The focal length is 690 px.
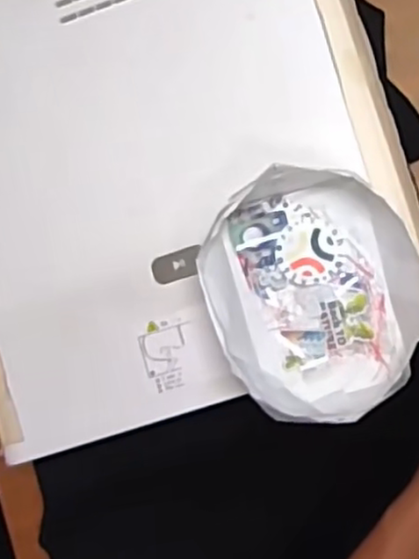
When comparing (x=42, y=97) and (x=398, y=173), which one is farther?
(x=42, y=97)

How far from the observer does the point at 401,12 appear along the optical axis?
742mm

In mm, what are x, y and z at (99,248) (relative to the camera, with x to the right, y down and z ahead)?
(-93, -26, 605)

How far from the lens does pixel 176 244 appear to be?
0.60m

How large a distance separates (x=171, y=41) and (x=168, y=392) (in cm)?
30.3

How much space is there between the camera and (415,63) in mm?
739

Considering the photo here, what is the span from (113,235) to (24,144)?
117 millimetres

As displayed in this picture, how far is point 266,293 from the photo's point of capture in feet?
1.85

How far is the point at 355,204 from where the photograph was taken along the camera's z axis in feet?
1.84

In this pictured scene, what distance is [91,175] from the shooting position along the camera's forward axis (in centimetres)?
61.6

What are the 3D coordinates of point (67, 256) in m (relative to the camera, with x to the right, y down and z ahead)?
(-0.122, -0.019, 0.611)

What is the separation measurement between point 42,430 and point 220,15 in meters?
0.39

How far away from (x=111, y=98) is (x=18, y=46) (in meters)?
0.10

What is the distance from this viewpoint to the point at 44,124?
630 mm

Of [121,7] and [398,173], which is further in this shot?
[121,7]

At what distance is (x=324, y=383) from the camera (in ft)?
1.82

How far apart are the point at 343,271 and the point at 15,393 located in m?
0.30

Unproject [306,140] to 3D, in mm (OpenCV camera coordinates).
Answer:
(82, -117, 582)

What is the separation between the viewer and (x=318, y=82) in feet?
1.93

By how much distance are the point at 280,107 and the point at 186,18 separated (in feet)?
0.38

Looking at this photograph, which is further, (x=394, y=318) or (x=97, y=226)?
(x=97, y=226)
